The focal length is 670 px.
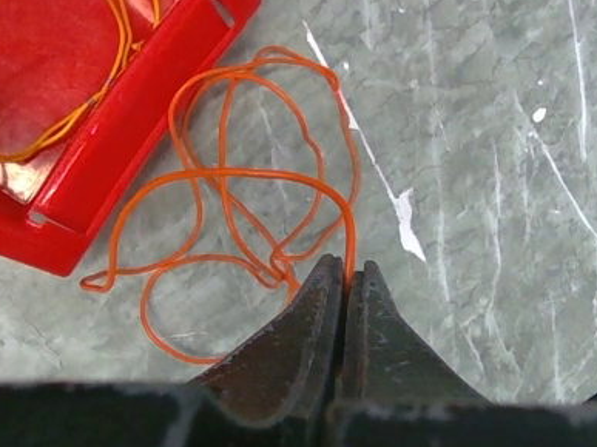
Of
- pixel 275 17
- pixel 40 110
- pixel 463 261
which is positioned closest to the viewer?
pixel 40 110

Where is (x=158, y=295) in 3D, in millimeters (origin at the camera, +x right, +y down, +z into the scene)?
(-53, 27, 267)

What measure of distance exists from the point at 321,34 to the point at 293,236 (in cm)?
8.6

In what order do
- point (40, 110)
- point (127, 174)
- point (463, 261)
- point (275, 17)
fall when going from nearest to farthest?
point (127, 174) < point (40, 110) < point (275, 17) < point (463, 261)

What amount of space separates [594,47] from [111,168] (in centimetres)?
23.2

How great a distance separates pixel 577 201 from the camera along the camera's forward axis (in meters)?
0.308

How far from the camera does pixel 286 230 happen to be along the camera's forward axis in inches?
10.91

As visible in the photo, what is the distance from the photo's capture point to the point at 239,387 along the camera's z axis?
79 mm

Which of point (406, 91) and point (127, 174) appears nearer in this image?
point (127, 174)

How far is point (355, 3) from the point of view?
0.923 feet

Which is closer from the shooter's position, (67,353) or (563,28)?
(67,353)

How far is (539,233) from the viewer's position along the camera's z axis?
11.93 inches

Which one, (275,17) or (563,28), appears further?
(563,28)

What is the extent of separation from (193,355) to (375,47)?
148 mm

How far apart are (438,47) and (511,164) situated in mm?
64

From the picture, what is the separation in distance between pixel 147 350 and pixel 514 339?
0.529ft

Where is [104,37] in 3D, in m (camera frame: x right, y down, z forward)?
(-0.072, -0.070, 0.257)

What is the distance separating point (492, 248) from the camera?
11.73 inches

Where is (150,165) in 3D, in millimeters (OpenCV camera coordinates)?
(-56, -23, 265)

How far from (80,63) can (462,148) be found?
0.161 m

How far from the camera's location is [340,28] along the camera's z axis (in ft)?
0.918

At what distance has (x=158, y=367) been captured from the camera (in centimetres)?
26.7

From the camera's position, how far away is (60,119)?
254 millimetres
